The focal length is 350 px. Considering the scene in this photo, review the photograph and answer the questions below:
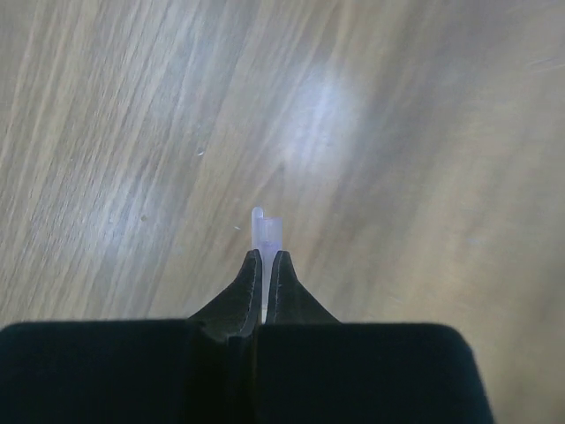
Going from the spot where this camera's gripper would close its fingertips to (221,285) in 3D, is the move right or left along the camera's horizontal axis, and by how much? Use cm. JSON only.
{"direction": "left", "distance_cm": 3.2}

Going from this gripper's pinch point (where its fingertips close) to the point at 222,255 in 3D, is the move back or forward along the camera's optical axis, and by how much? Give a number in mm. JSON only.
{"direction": "forward", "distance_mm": 58}

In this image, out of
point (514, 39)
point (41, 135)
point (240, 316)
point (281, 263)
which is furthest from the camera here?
point (514, 39)

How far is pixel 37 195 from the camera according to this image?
192 millimetres

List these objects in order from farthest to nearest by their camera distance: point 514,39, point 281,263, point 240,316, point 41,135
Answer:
point 514,39
point 41,135
point 281,263
point 240,316

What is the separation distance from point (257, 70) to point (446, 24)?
4.65 inches

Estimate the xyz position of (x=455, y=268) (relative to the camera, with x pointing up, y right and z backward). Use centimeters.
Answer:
(-3.6, 11.2, -22.5)

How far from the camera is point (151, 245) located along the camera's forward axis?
0.201m

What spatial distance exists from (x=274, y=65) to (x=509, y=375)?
25.9 centimetres

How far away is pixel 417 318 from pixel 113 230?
196 millimetres

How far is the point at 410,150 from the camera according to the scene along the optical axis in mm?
213

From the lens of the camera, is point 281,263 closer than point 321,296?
Yes

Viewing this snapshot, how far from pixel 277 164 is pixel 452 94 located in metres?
0.117

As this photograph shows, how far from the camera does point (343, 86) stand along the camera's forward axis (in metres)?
0.204

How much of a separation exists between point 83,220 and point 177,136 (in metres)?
0.072

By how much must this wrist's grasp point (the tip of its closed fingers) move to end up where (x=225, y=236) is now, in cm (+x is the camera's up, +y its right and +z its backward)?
(0.6, -2.9, -5.7)

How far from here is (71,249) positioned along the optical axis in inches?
7.75

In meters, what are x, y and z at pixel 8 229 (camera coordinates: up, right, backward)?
(-0.009, -0.155, -0.192)

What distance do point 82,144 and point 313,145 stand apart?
0.131m

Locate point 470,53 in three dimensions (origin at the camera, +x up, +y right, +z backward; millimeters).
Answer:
(99, 114, -211)

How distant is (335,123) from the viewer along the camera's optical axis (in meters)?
0.206

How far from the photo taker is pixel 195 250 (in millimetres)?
205

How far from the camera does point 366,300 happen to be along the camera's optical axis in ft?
0.721

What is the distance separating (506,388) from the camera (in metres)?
0.238

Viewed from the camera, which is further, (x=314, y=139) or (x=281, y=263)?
(x=314, y=139)

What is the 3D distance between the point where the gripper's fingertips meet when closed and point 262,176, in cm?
7.0
